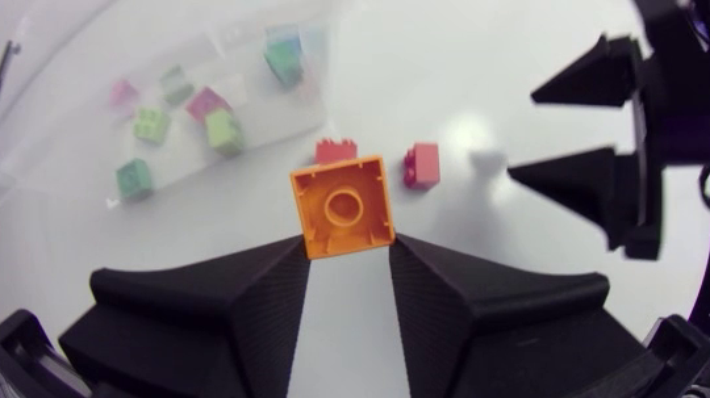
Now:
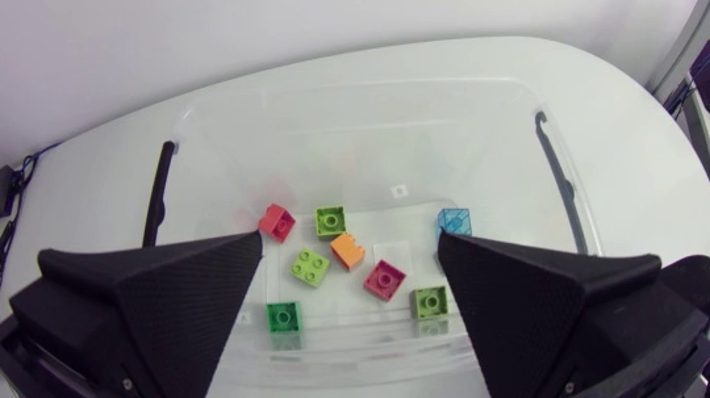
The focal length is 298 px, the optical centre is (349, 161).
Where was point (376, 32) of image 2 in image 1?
out of view
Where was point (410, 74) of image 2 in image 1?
out of view
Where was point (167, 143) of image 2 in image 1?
[7, 43]
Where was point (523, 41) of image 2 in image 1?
out of view
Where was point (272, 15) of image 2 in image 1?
out of view
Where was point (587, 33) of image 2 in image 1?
out of view
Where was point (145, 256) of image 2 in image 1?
on the gripper
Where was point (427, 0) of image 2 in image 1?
out of view
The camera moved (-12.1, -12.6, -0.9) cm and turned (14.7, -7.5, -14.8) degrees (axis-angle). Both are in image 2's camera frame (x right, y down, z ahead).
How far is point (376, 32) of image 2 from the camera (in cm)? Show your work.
Same point in image 1: out of view, so can't triangulate
Depth by eye ≈ 48.1 cm
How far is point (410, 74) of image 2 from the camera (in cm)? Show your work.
Same point in image 1: out of view, so can't triangulate
Depth by eye ≈ 45.9 cm
